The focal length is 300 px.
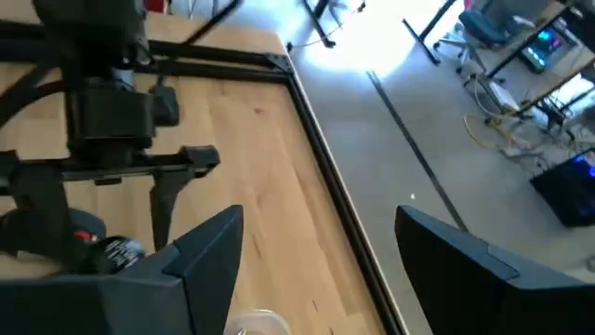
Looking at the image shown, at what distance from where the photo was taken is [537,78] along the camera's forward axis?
350.0 cm

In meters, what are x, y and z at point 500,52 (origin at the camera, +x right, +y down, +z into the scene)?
(2.148, -1.214, 3.138)

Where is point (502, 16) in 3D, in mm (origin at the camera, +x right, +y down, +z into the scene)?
(1941, -1430, 2807)

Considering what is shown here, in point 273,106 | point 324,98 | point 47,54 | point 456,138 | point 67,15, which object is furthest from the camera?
point 456,138

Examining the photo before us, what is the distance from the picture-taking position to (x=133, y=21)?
0.223 meters

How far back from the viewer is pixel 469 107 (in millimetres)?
2800

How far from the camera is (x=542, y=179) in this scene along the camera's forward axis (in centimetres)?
241.1

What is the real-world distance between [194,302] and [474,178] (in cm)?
250.8

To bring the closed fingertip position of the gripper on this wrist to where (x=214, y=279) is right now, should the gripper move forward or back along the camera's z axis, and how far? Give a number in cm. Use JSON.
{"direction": "back", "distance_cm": 3.2}

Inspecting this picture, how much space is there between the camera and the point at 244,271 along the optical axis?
0.414m

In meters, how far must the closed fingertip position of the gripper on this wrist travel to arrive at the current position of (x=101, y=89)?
0.184

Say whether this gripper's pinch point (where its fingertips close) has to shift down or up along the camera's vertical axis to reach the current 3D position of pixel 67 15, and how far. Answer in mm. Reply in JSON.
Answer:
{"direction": "up", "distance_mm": 121}

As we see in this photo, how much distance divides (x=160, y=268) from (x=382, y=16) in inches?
143.65

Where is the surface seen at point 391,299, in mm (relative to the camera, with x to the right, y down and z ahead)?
(147, 206, 466)

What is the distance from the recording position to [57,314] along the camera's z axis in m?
0.035

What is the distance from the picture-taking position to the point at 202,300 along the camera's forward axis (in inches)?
2.76

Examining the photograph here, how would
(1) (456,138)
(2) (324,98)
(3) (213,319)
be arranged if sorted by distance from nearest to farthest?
1. (3) (213,319)
2. (2) (324,98)
3. (1) (456,138)

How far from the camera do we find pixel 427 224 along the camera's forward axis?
0.284ft

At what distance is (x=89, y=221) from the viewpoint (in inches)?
13.96

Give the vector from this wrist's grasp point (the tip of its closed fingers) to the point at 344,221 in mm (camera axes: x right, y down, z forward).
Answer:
(71, 77, 415)

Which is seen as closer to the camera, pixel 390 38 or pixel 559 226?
pixel 559 226

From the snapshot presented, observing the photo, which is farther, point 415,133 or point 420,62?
point 420,62

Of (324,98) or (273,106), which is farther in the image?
(324,98)

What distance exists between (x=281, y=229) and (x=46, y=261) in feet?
0.959

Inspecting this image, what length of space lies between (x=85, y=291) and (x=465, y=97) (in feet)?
11.089

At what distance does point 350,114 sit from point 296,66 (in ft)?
1.666

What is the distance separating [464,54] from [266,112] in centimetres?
342.6
